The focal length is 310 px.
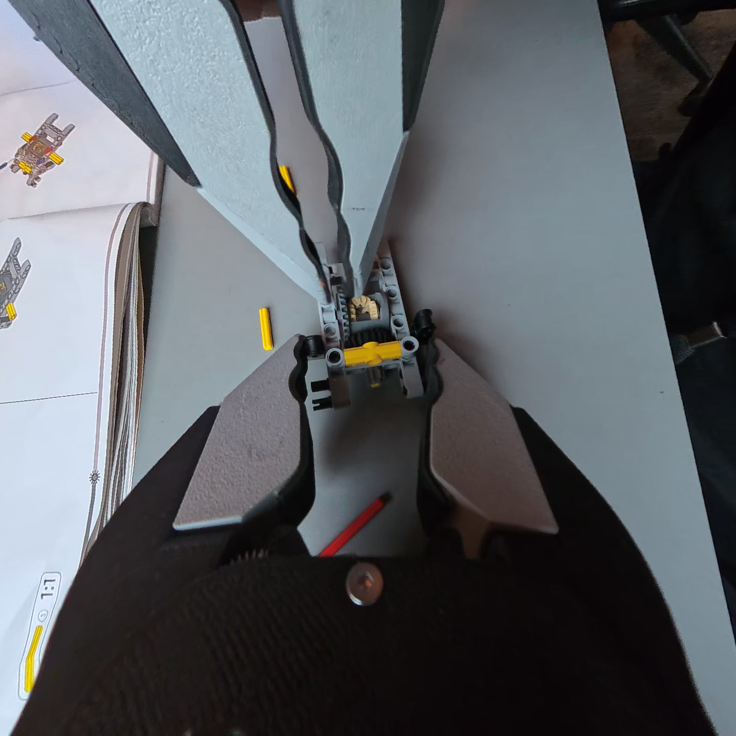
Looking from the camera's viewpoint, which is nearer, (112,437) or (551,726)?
(551,726)

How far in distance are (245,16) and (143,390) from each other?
0.538 ft

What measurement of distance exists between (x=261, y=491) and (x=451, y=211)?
0.170 m

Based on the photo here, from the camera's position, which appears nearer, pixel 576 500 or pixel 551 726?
pixel 551 726

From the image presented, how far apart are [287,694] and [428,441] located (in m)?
0.055

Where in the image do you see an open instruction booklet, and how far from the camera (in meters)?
[59,318], 0.170 meters

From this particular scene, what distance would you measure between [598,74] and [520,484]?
252mm

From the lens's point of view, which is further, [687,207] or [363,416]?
[687,207]

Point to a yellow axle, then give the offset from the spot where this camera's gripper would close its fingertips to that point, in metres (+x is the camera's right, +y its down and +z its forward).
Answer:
(265, 328), offset (-0.054, -0.006, 0.010)

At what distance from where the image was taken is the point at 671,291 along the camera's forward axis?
0.561 ft

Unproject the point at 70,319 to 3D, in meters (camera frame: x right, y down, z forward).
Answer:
(-0.162, -0.026, 0.168)

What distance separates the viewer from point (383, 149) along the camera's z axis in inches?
3.56

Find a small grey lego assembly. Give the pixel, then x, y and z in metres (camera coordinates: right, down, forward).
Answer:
(392, 308), at (0.012, -0.029, 0.149)

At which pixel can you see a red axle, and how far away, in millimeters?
(354, 525), 133 millimeters

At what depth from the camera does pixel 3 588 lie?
0.471 feet

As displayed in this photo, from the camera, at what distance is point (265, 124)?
8.0 centimetres

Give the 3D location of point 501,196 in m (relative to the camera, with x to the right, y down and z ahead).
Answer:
(0.074, -0.095, 0.171)

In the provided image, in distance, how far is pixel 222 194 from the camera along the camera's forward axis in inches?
3.55

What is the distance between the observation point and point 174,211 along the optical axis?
0.637ft

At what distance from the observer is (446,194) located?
0.175 metres

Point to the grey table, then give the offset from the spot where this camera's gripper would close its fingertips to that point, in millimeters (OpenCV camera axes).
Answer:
(518, 239), offset (80, -53, 11)

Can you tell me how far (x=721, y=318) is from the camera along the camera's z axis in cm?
14.4
